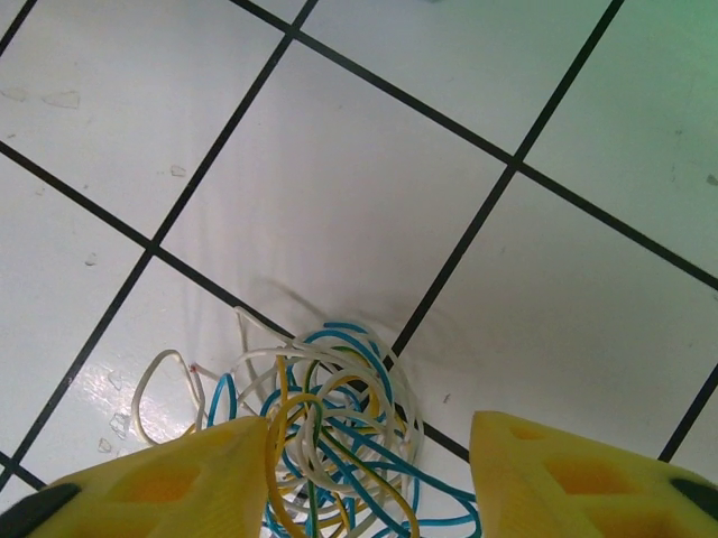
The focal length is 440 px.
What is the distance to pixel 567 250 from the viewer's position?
0.527 ft

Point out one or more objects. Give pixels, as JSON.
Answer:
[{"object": "cables", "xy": [324, 447]}]

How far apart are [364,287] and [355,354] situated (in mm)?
25

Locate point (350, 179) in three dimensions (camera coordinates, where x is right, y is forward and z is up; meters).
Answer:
(-0.003, 0.167, 0.035)

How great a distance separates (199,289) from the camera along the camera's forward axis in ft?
0.55

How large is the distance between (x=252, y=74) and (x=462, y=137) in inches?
3.33

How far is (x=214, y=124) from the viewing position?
0.17 meters

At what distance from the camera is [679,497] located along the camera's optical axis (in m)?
0.06

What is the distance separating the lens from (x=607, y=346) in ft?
0.52

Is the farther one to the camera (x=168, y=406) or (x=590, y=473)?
(x=168, y=406)

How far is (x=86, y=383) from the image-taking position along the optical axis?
0.17 m

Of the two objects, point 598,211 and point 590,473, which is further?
point 598,211

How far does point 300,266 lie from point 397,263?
0.04m

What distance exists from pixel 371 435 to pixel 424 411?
0.02 meters

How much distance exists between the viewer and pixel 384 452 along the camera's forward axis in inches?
5.73

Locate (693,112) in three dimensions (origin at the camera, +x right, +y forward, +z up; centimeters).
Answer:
(12.2, 16.0, 5.9)

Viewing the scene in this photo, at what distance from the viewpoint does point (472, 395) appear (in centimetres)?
16.0

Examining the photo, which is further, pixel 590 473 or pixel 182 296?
pixel 182 296
